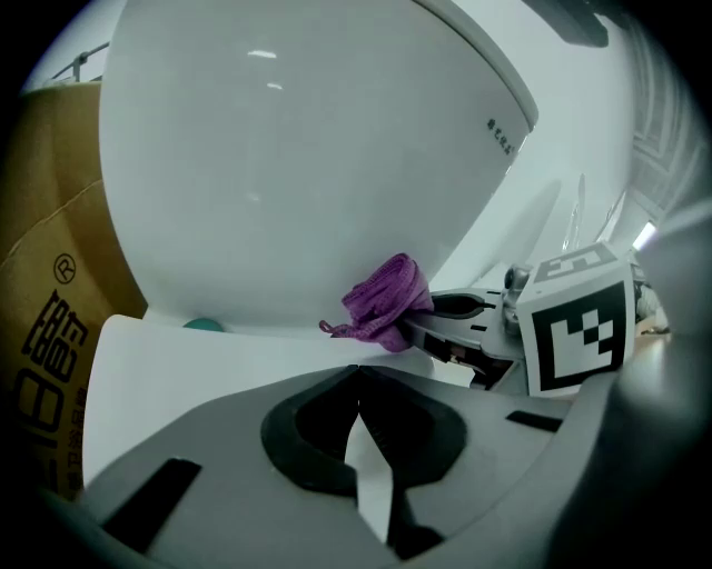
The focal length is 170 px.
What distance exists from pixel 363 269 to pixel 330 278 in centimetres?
3.2

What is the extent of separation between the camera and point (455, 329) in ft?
0.376

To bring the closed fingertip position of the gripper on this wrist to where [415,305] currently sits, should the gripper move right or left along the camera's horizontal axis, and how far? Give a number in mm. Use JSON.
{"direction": "right", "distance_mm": 49}

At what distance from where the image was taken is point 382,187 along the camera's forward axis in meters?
0.108

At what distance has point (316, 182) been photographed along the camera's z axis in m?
0.097

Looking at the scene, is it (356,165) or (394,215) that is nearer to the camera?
(356,165)

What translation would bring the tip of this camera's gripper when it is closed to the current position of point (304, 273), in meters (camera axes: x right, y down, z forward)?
(-0.055, -0.061, 0.037)

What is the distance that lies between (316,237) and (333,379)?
9.9 centimetres

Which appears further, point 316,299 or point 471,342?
point 316,299

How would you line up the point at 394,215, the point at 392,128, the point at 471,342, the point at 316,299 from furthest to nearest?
the point at 316,299
the point at 394,215
the point at 471,342
the point at 392,128

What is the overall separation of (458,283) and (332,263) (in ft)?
1.897

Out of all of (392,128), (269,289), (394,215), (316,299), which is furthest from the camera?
(316,299)

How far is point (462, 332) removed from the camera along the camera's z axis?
0.358 ft

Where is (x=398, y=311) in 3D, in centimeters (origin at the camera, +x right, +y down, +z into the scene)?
(3.8, 2.6, 14.8)

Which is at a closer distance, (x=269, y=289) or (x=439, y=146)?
(x=439, y=146)

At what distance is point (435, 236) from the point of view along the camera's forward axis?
0.498 ft

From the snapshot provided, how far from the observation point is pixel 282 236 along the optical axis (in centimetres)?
11.7

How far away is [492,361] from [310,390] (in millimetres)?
115

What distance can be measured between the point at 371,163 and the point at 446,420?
0.138 meters

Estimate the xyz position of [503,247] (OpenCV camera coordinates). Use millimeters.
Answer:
(550, -134, 508)

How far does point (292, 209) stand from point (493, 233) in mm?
602

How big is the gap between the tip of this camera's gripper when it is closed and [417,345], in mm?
58

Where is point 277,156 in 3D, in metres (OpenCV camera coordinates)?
(-0.047, -0.075, 0.080)

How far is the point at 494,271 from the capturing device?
0.571 metres

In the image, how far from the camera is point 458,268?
0.502 m

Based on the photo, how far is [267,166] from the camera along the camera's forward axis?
8.2 centimetres

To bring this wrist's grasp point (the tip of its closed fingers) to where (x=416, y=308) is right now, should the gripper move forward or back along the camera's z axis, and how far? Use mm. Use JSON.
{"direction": "forward", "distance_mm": 47}
